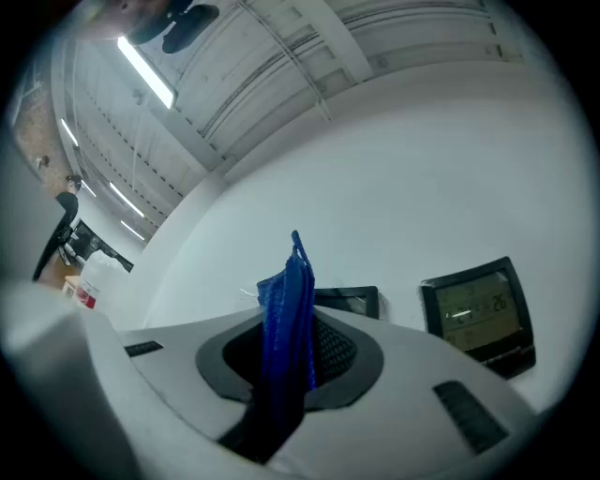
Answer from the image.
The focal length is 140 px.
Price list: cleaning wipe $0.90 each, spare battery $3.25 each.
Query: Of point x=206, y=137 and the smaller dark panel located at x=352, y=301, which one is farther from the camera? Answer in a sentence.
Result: As for the smaller dark panel located at x=352, y=301 and point x=206, y=137, the farther away is point x=206, y=137.
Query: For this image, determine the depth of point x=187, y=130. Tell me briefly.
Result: The photo places point x=187, y=130 at a depth of 113.3 centimetres.
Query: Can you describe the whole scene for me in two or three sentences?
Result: A round fisheye view shows a pale device with a dark opening in the middle, and a bright blue item standing up in front of it. To the right is a dark-framed digital display against a white surface. A white ceiling with beams and long strip lights stretches across the top and left.
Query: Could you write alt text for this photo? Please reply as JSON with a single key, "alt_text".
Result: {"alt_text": "Fisheye view of a blue item at a pale gripper, with a digital display on a white surface and strip lights on the ceiling."}
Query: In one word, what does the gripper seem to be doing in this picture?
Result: Holding
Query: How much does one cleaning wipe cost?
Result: One cleaning wipe costs $0.90.
